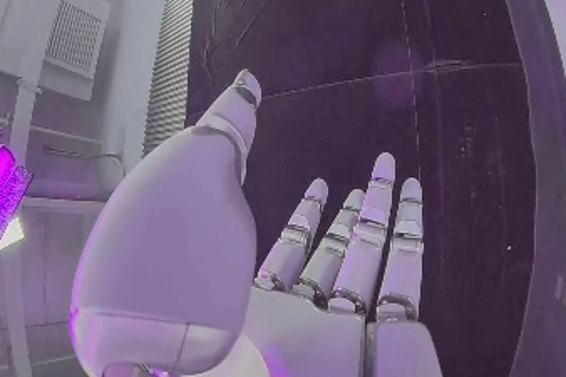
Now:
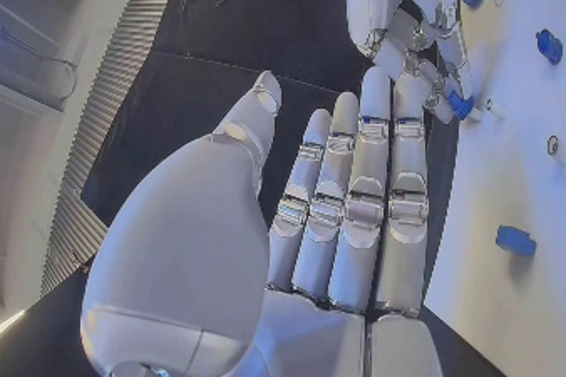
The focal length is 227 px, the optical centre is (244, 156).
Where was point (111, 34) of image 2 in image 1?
[145, 113]
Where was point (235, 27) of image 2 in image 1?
[262, 57]
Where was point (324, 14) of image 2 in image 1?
[346, 0]
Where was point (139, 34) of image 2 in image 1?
[172, 103]
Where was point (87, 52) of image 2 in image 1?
[128, 139]
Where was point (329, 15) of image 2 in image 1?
[352, 0]
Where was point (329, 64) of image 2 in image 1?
[369, 50]
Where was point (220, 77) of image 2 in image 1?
[263, 114]
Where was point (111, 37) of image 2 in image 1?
[146, 116]
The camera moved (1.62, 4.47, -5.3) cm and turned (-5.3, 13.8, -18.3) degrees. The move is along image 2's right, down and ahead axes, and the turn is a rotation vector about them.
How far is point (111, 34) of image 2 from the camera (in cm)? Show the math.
In image 1: (145, 113)
Lens distortion: too large to triangulate
Estimated depth ≈ 155.9 cm
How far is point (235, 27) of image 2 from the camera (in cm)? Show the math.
In image 1: (262, 57)
Lens distortion: too large to triangulate
Estimated depth ≈ 93.8 cm
